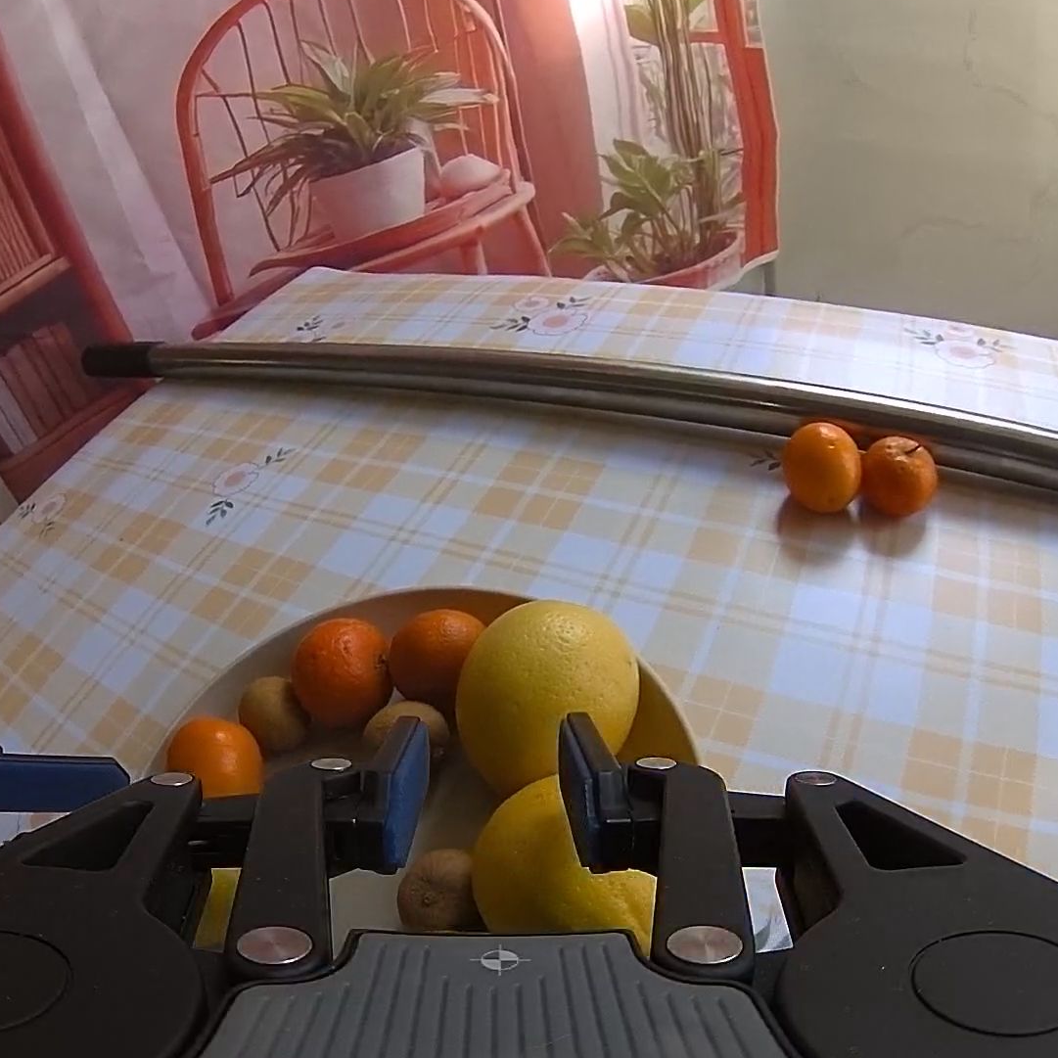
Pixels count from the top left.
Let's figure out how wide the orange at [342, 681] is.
About 1.4 inches.

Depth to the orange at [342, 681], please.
About 9.8 inches.

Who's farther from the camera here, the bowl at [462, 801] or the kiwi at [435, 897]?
The bowl.

